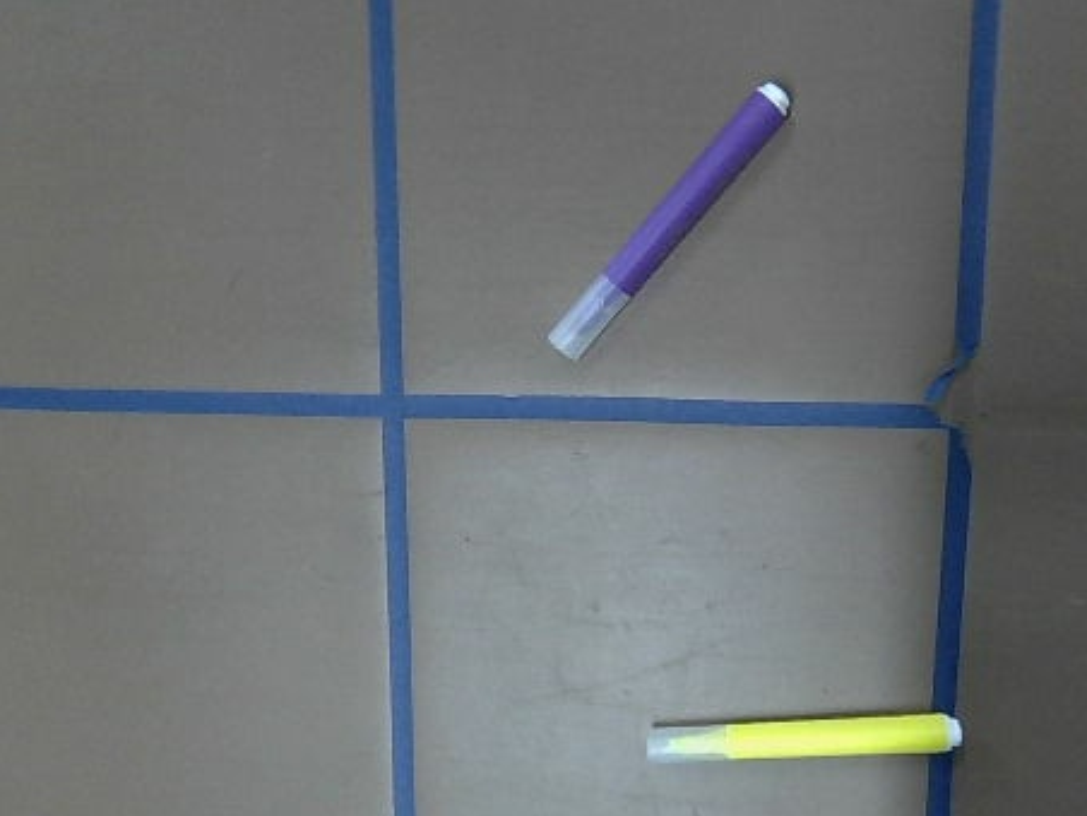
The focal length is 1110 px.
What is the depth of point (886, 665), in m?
0.469
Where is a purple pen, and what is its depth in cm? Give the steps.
Position in the image: (768, 107)
Opposite edges: (562, 349), (783, 89)
Apparent span = sqrt((783 - 562)^2 + (349 - 89)^2) = 341 px
Real span ≈ 13.4 cm
Distance from the camera = focal length * real span / apparent span = 1110 * 13.4 / 341 = 43.6 cm
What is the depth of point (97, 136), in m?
0.471
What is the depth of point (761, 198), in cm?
44.1
